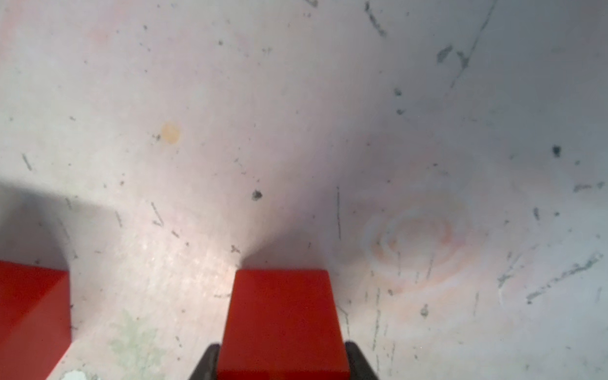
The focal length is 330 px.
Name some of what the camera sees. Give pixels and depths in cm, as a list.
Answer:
- small red brick (283, 323): 9.4 cm

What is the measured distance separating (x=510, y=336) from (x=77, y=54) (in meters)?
0.176

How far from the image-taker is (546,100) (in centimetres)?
10.6

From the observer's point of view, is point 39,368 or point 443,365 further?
point 443,365

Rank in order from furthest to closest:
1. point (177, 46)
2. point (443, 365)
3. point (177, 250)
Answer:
point (443, 365) → point (177, 250) → point (177, 46)

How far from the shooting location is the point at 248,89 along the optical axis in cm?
9.7

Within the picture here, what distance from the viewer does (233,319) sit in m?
0.094

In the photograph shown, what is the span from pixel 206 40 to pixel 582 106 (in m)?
0.115

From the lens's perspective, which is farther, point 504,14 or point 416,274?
point 416,274

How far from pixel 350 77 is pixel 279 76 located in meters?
0.021

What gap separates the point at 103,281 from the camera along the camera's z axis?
11.6cm

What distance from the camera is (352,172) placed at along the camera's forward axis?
10.9cm

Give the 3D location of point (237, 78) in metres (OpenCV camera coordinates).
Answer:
(-0.020, -0.032, 0.096)

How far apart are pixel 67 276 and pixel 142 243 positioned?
30 millimetres

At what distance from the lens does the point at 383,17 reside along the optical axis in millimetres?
94

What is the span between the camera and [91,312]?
120mm

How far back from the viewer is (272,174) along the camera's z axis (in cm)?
10.7

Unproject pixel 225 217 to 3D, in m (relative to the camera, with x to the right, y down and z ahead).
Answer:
(-0.027, 0.009, 0.111)
